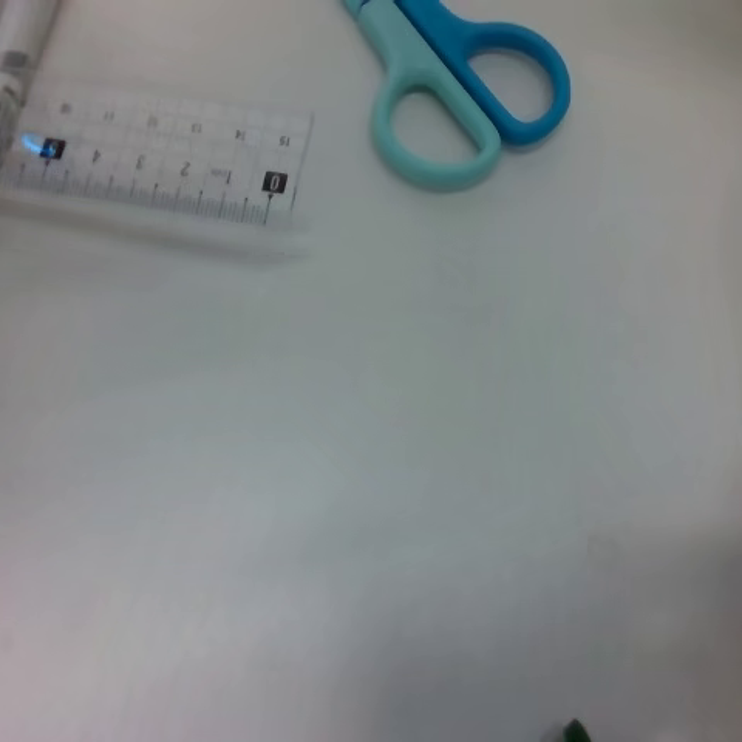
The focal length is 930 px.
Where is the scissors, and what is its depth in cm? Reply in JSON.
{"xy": [425, 45], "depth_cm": 24.0}
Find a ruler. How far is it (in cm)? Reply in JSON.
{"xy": [82, 139], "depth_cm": 22.5}
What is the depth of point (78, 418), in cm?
20.7
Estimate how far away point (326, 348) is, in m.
0.218
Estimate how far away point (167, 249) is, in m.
0.222
